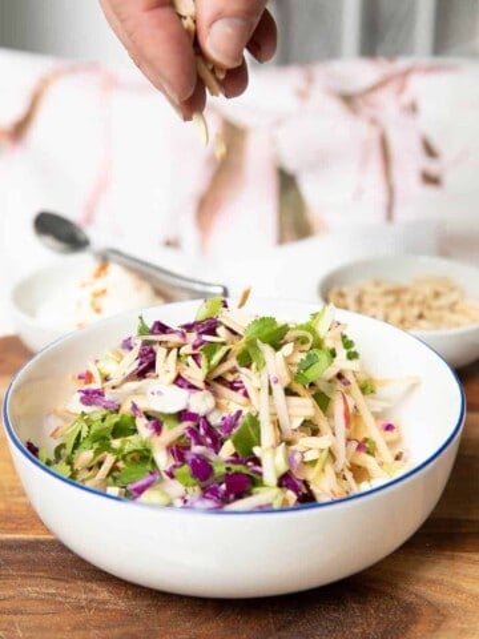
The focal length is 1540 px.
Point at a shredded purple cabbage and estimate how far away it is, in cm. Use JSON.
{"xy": [96, 398], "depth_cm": 68.5}
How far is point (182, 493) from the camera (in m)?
0.63
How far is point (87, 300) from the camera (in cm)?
88.7
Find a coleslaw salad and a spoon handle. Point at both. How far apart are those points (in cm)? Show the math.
Coleslaw salad: pixel (229, 416), depth ≈ 65.9 cm
Spoon handle: pixel (165, 277), depth ≈ 89.7 cm
Difference across the image ≈ 7.6 cm
Depth difference = 89.7 − 65.9 = 23.8 cm
Total distance = √(difference across the image² + depth difference²) = √(7.6² + 23.8²) = 25.0 cm
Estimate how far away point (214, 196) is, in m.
1.10
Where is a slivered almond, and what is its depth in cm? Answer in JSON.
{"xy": [208, 76], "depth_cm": 70.7}
